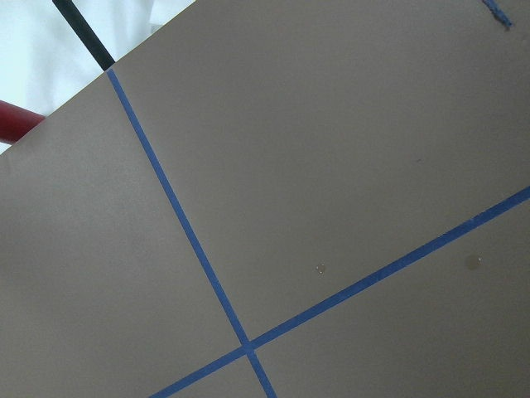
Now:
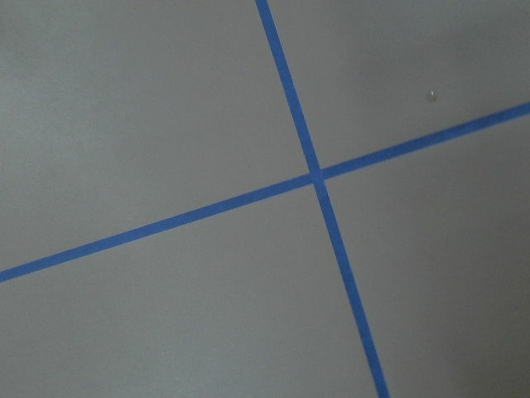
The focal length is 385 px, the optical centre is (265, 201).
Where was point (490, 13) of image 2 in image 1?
[350, 193]
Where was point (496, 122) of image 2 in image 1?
[378, 279]
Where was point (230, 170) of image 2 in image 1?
[183, 352]
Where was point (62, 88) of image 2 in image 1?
[62, 308]
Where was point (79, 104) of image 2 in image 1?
[75, 317]
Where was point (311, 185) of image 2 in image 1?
[245, 356]
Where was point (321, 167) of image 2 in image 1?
[250, 339]
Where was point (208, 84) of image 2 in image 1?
[157, 287]
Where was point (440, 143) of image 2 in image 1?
[337, 305]
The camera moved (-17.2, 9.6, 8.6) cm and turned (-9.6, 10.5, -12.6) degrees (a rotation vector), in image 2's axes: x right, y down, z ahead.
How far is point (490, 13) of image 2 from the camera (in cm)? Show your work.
Match in image 1: (350, 193)
Lens distortion: small
With the camera's turn undone = (350, 193) rotated by (9.6, -10.5, 12.6) degrees = (286, 140)
Disparity in x = 286 - 490 = -204 px
Pixels from centre = 286 - 265 = 21 px
Depth = (focal length * move right - pixels from centre * move ahead) / disparity = (385 * (-17.2) - 21 * 8.6) / (-204) = (-6622 - 180.6) / (-204) = -6802.6 / (-204) = 33.3 cm
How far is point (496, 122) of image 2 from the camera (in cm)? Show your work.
Match in image 1: (378, 279)
Lens distortion: small
With the camera's turn undone = (378, 279) rotated by (9.6, -10.5, 12.6) degrees = (292, 226)
Disparity in x = 292 - 496 = -204 px
Pixels from centre = 292 - 265 = 27 px
Depth = (focal length * move right - pixels from centre * move ahead) / disparity = (385 * (-17.2) - 27 * 8.6) / (-204) = (-6622 - 232.2) / (-204) = -6854.2 / (-204) = 33.6 cm
